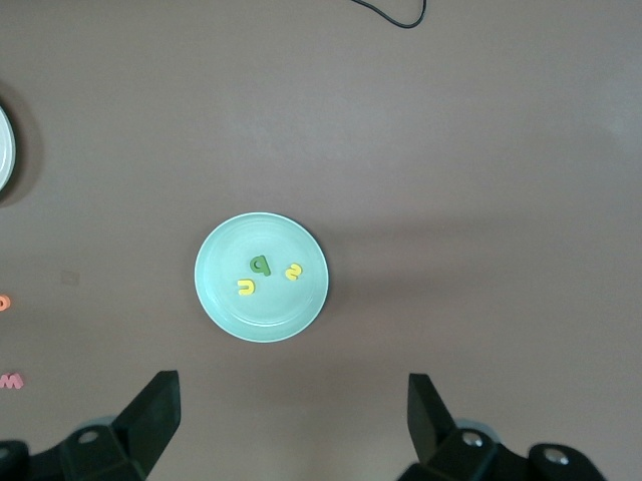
[request] distance gripper fingertips→the blue plate at (262, 278)? (Unit: centimeters)
[reply] About 44 centimetres
